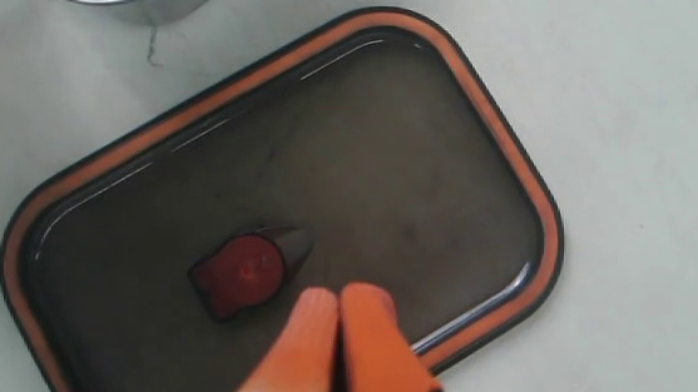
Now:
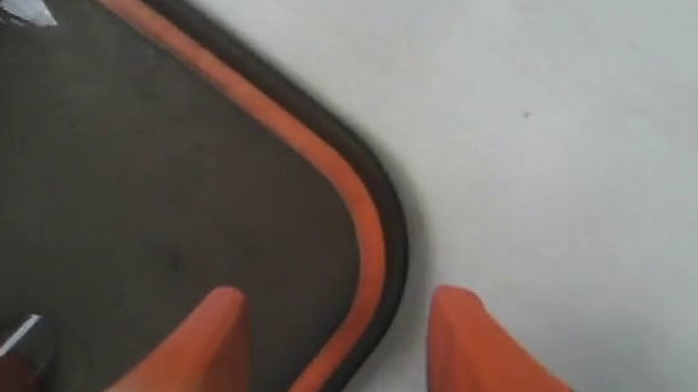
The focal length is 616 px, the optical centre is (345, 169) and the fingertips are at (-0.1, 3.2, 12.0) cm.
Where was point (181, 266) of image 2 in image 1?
[412, 236]
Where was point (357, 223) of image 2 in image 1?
[547, 243]
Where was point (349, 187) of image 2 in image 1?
[549, 222]
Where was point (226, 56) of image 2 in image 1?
[507, 128]
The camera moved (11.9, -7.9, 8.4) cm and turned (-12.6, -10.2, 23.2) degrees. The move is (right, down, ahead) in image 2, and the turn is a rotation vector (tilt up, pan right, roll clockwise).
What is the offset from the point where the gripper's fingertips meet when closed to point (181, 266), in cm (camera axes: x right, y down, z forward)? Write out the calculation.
Match in image 1: (412, 236)
Lens distortion: small
With the camera's turn undone = (412, 236) rotated by (12.6, 10.2, -23.2) degrees = (519, 47)
Parallax in x = 519 - 181 = 338 px
Pixels from centre = 519 - 345 = 174 px
Depth = (focal length × move right - pixels from centre × move ahead) / parallax = (616 × 11.9 - 174 × 8.4) / 338 = (7330.4 - 1461.6) / 338 = 5868.8 / 338 = 17.4 cm
Right of the camera = (x - centre x) × depth / focal length = (181 - 345) × 17.4 / 616 = -4.6 cm
Down from the camera = (y - centre y) × depth / focal length = (266 - 169) × 17.4 / 616 = 2.7 cm
Offset = (right, down, depth) - fingertips = (-4.6, 2.7, 17.4) - (-0.1, 3.2, 12.0) = (-4.5, -0.5, 5.4) cm
Between the fingers? no
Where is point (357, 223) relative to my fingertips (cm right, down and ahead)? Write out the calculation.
Match in image 1: (547, 243)
Lens distortion: small
With the camera's turn undone = (547, 243) rotated by (12.6, 10.2, -23.2) degrees = (664, -7)
Parallax in x = 664 - 357 = 307 px
Pixels from centre = 664 - 345 = 319 px
Depth = (focal length × move right - pixels from centre × move ahead) / parallax = (616 × 11.9 - 319 × 8.4) / 307 = (7330.4 - 2679.6) / 307 = 4650.8 / 307 = 15.1 cm
Right of the camera = (x - centre x) × depth / focal length = (357 - 345) × 15.1 / 616 = 0.3 cm
Down from the camera = (y - centre y) × depth / focal length = (223 - 169) × 15.1 / 616 = 1.3 cm
Offset = (right, down, depth) - fingertips = (0.3, 1.3, 15.1) - (-0.1, 3.2, 12.0) = (0.4, -1.9, 3.1) cm
Between the fingers? no
